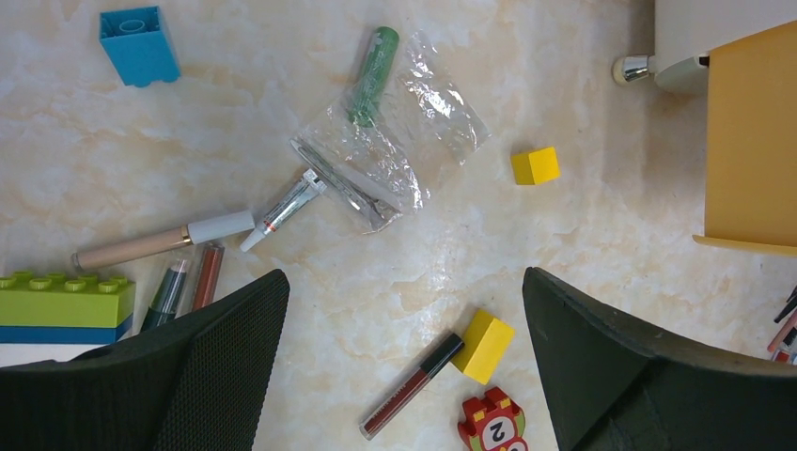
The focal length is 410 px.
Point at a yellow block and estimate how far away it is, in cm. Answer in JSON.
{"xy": [488, 334], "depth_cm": 31.4}
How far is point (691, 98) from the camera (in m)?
0.390
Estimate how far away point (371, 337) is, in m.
0.311
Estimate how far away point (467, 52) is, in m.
0.314
